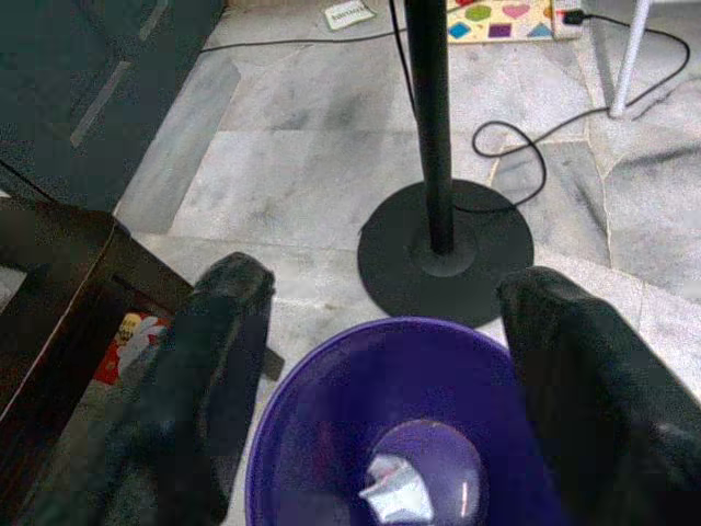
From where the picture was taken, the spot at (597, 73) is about 34 inches away.
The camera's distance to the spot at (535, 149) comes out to 32 inches.
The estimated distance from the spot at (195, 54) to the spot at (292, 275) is 28 inches.
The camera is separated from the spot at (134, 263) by 16 inches.
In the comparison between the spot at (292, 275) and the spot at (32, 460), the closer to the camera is the spot at (32, 460).
